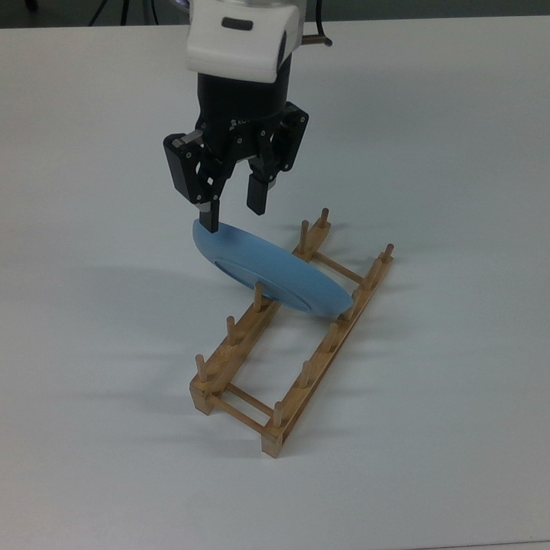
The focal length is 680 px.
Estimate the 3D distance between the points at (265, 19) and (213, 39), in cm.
4.2
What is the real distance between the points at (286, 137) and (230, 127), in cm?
7.5
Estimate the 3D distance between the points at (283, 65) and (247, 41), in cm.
7.7
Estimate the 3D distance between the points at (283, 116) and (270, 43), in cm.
15.1
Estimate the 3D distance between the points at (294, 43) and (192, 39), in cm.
9.2
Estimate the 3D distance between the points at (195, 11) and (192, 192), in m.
0.157
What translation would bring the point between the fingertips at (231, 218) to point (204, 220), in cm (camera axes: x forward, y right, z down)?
-3.4, -2.3, 0.5
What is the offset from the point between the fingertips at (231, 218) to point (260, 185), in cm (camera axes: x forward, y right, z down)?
-1.2, 2.7, -3.0
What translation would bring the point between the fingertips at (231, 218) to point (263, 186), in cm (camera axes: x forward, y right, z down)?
-1.4, 3.0, -2.8
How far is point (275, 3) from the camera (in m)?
0.480
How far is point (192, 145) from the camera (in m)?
0.559
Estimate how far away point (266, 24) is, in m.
0.468
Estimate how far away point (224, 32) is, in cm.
46.0
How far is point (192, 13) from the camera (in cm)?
49.8
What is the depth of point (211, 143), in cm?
56.4
